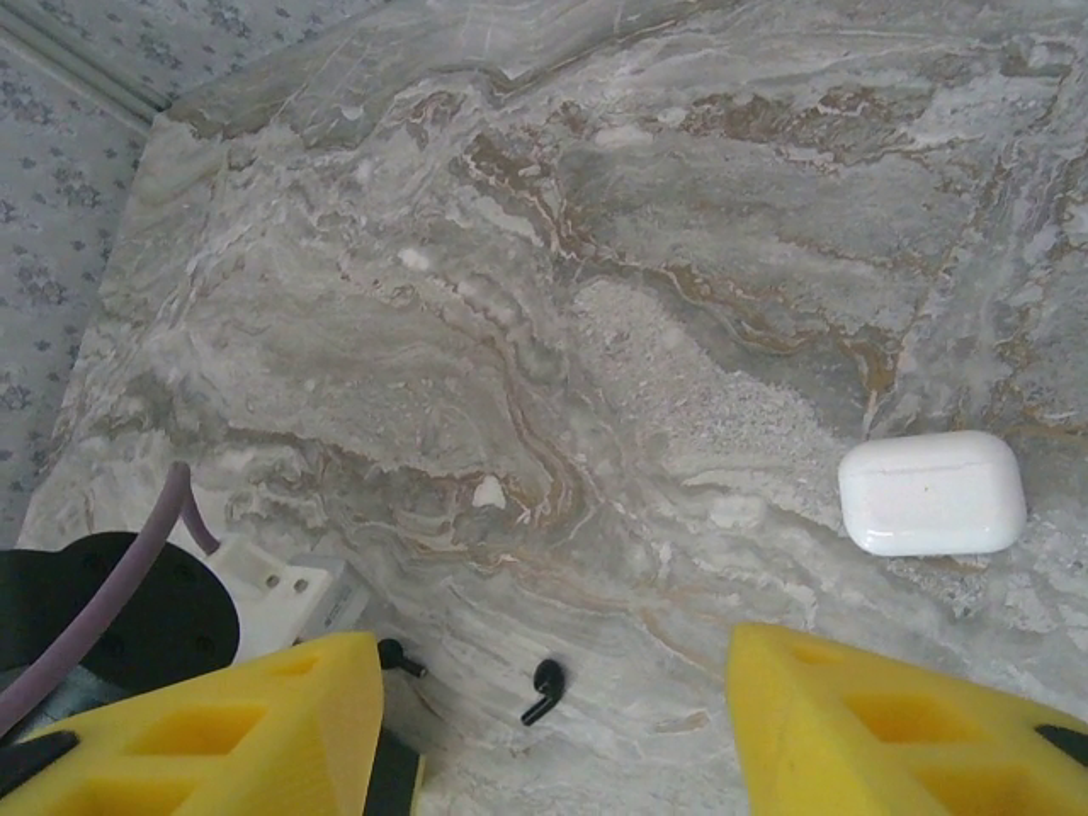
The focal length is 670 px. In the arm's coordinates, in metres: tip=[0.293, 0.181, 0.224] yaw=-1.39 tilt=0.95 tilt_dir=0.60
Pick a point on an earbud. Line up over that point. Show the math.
Earbud: pixel (544, 689)
Where the gripper would land: (818, 672)
Gap right in the picture: about -0.119 m
Gap up in the picture: about -0.005 m
Picture right, in the arm's axes = (cos(yaw), sin(yaw)) = (cos(-1.39), sin(-1.39)) = (0.180, -0.984)
Picture up, in the arm's axes = (-sin(yaw), cos(yaw)) = (0.984, 0.180)
Move = gap right * picture right + gap up * picture up = -0.119 * (0.180, -0.984) + (-0.005) * (0.984, 0.180) = (-0.026, 0.116) m
Goal = tip + move = (0.293, 0.181) + (-0.026, 0.116) = (0.267, 0.297) m
Length of the move = sqrt((-0.026)^2 + 0.116^2) = 0.119 m
Lined up to begin with (within 0.02 m)? 0.119 >= 0.02, so no
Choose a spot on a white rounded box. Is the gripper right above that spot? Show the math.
White rounded box: pixel (934, 493)
Where the gripper would land: (818, 672)
Gap right in the picture: about 0.053 m
Gap up in the picture: about 0.058 m
Picture right, in the arm's axes = (cos(yaw), sin(yaw)) = (cos(-1.39), sin(-1.39)) = (0.180, -0.984)
Picture up, in the arm's axes = (-sin(yaw), cos(yaw)) = (0.984, 0.180)
Move = gap right * picture right + gap up * picture up = 0.053 * (0.180, -0.984) + 0.058 * (0.984, 0.180) = (0.067, -0.042) m
Goal = tip + move = (0.293, 0.181) + (0.067, -0.042) = (0.360, 0.139) m
Length of the move = sqrt(0.067^2 + (-0.042)^2) = 0.079 m
Lined up (within 0.02 m)? 0.079 >= 0.02, so no
